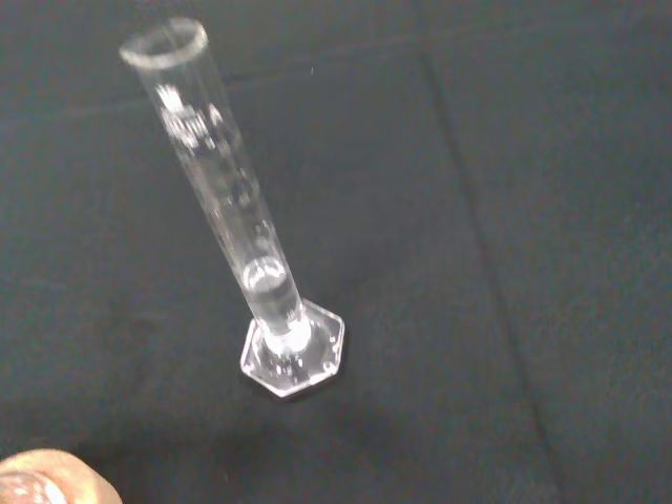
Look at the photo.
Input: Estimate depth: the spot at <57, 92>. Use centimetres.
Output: Depth: 60.4 centimetres.
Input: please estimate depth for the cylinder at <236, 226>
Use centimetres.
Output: Roughly 28.0 centimetres from the viewpoint.
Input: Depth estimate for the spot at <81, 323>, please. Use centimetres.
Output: Its depth is about 40.8 centimetres.
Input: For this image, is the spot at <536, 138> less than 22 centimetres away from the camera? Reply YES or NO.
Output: NO
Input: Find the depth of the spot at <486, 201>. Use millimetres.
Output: Looks like 420 millimetres.
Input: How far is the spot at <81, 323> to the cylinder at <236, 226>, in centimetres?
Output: About 18.3 centimetres, straight-line.
